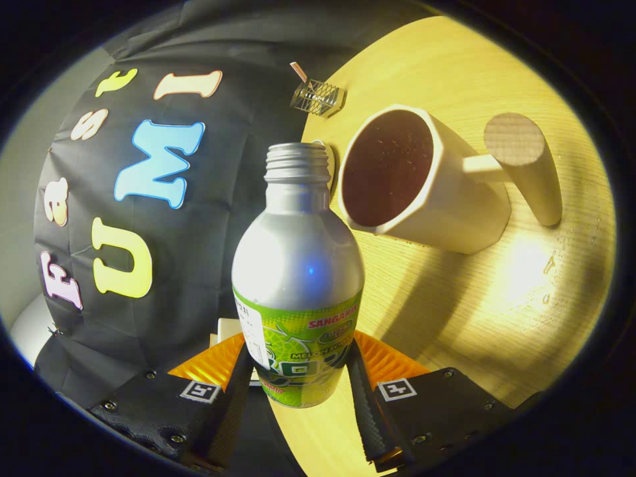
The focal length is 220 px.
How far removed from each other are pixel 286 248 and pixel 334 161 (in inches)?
15.18

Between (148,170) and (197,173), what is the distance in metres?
0.194

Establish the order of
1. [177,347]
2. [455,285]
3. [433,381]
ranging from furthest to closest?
[177,347], [455,285], [433,381]

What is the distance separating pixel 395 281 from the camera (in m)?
0.226

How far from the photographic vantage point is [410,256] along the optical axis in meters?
0.213

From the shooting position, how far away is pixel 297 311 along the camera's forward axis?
7.9 centimetres

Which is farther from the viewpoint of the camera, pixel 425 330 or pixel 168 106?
pixel 168 106

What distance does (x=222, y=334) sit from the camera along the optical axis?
0.440 meters

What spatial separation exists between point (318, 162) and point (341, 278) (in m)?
0.055

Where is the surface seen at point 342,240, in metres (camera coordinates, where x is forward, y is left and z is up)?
(0.089, -0.010, -0.001)

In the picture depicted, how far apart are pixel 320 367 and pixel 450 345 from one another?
0.132 metres

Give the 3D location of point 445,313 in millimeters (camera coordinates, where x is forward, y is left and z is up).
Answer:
(161, -117, -75)

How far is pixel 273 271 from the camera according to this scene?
79 millimetres

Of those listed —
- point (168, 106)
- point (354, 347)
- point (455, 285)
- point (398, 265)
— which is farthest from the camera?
point (168, 106)

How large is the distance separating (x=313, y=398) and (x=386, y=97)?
46.1cm

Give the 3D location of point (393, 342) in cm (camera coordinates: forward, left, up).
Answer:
(20.4, -8.6, -12.9)

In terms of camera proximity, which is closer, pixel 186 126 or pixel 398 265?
pixel 398 265

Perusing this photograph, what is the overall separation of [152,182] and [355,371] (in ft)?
2.626

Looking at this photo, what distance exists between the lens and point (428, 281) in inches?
7.31

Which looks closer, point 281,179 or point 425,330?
point 281,179

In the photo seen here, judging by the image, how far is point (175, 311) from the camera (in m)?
0.625

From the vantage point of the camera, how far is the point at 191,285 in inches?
25.21

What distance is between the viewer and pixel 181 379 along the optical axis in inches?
2.38
